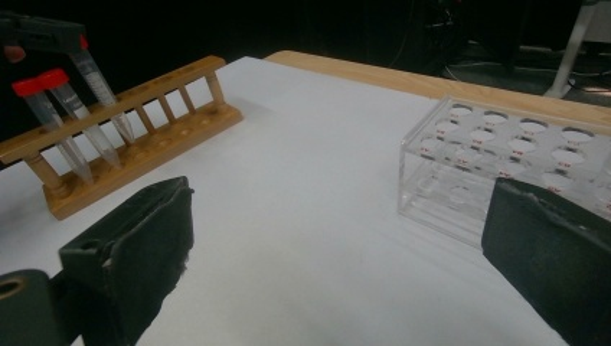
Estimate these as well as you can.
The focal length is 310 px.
Measured from the camera, the held tube located at (100, 87) is thirty-one centimetres away.
From the camera, the wooden rack located at (143, 136) is more distant than point (541, 203) by thirty-five centimetres.
Measured point to point, the wooden rack located at (143, 136) and the held tube located at (100, 87) are eleven centimetres apart.
The camera is separated from point (310, 316) by twenty-one centimetres.
